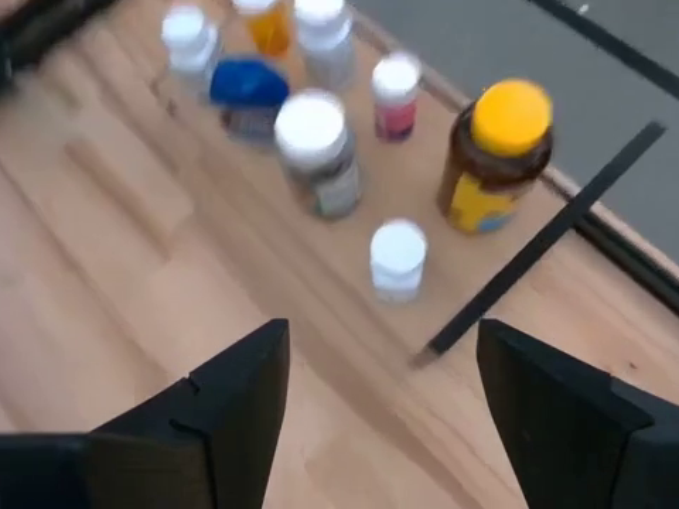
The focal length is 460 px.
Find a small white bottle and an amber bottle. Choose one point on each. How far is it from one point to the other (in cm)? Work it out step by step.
Small white bottle: pixel (399, 260), depth ~ 32.5 cm
Amber bottle: pixel (497, 160), depth ~ 31.0 cm
Offset across the image ~ 9.3 cm
Depth offset = 32.5 - 31.0 = 1.5 cm
Total distance = sqrt(offset across the image**2 + depth offset**2) = sqrt(9.3**2 + 1.5**2) = 9.4 cm
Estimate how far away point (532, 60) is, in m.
1.476
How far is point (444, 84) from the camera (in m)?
0.493
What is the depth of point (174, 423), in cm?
6.0
